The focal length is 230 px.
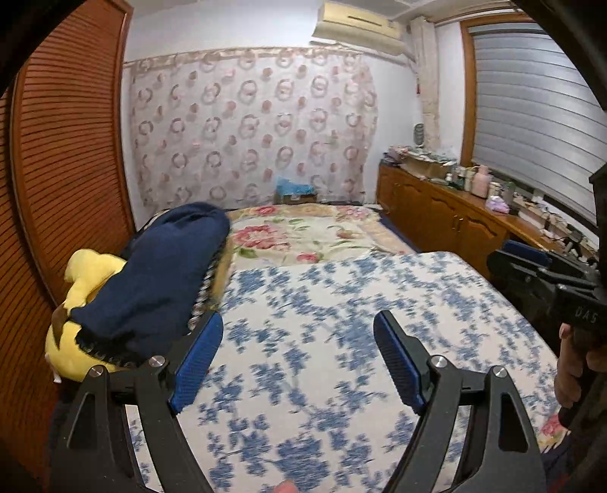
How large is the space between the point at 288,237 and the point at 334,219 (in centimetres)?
36.8

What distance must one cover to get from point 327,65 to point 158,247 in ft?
7.002

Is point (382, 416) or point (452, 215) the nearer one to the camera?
point (382, 416)

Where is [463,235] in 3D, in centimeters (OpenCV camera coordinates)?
(104.5, -13.2, 122.2)

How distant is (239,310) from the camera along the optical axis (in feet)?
1.038

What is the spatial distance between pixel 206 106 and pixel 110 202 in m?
1.212

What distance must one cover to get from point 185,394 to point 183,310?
17.5cm

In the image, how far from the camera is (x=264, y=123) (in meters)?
1.736

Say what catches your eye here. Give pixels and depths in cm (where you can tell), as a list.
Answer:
- wooden sideboard (448,224): 135.1 cm
- yellow plush toy (76,303)
- folded navy garment (159,273): 23.7 cm
- blue-flowered sheet (341,322): 30.5 cm

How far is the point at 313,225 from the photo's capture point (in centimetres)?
124.7

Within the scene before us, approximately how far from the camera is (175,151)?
1674 millimetres

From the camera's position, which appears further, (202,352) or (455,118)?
(455,118)

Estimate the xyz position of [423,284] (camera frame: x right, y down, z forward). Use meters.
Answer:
(0.227, 0.050, 0.384)

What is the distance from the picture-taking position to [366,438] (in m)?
0.166

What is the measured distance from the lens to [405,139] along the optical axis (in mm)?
1996

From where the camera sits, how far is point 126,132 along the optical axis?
4.609 ft

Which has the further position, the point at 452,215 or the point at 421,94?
the point at 421,94

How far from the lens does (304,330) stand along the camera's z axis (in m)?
0.291
